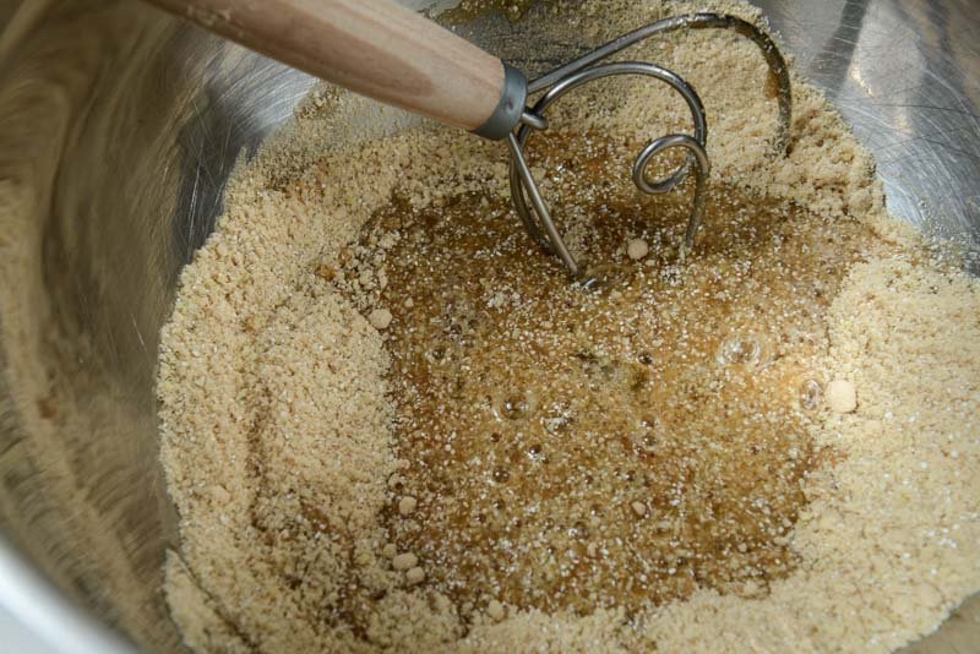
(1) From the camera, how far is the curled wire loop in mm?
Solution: roughly 268 mm
